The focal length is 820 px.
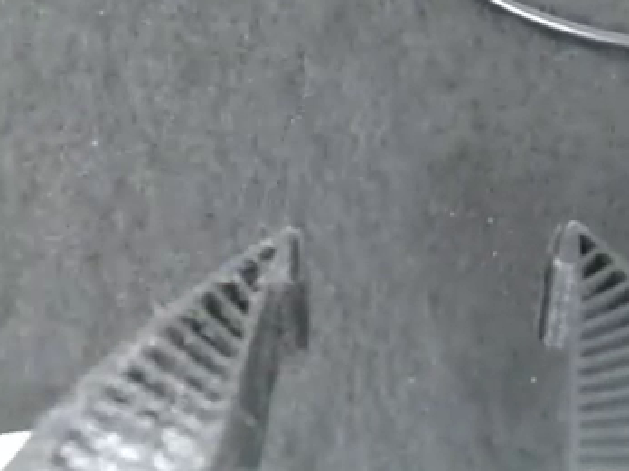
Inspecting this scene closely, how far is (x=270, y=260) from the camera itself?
0.402 ft

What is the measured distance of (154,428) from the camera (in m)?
0.093

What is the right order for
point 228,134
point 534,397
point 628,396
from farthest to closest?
point 228,134, point 534,397, point 628,396

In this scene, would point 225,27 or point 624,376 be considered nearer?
point 624,376

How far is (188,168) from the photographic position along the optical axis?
0.567 feet

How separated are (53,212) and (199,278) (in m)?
0.036

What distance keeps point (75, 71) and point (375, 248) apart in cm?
7.7

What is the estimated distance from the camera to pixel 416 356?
6.19 inches

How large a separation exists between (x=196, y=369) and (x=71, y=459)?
1.7 cm

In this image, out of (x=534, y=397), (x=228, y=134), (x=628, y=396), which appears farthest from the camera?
(x=228, y=134)

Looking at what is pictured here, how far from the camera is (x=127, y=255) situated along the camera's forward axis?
0.174m

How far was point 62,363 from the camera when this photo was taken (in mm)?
176

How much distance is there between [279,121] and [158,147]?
27 mm

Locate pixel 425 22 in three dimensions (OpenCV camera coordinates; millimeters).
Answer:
(22, -43, 163)

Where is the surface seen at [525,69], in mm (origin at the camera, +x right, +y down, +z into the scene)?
(41, -33, 156)

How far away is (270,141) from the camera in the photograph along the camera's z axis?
16.9cm

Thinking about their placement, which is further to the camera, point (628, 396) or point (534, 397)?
point (534, 397)

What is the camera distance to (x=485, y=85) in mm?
158

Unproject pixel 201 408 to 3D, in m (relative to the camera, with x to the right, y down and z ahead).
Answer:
(-0.012, 0.019, 0.095)

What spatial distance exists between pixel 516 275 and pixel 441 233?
0.053 ft

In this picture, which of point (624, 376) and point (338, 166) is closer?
point (624, 376)

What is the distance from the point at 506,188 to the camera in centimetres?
15.5

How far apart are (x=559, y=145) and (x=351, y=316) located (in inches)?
2.05
